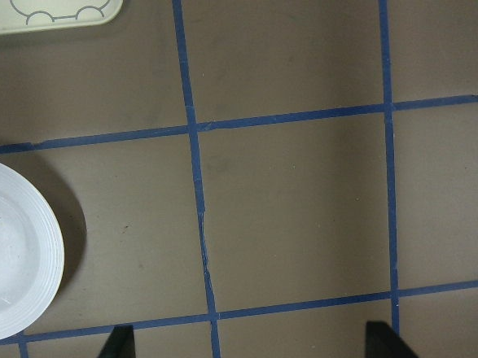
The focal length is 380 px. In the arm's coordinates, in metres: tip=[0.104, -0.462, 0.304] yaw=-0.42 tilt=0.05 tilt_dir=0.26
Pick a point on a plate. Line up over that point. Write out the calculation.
Plate: at (10, 242)
Spot straight below the gripper: (219, 222)
Gap right in the image ≈ -0.255 m
Gap up in the image ≈ -0.018 m
Image right, in the arm's axes = (cos(yaw), sin(yaw)) = (cos(-0.42), sin(-0.42)) = (0.913, -0.408)
Image up, in the arm's axes = (-sin(yaw), cos(yaw)) = (0.408, 0.913)
Move = gap right × image right + gap up × image up = -0.255 × (0.913, -0.408) + (-0.018) × (0.408, 0.913) = (-0.240, 0.088) m
Target = tip + move = (0.104, -0.462) + (-0.240, 0.088) = (-0.136, -0.374) m
Length of the move = √((-0.240)² + 0.088²) = 0.256 m
Lined up already (within 0.02 m)? 0.256 ≥ 0.02, so no
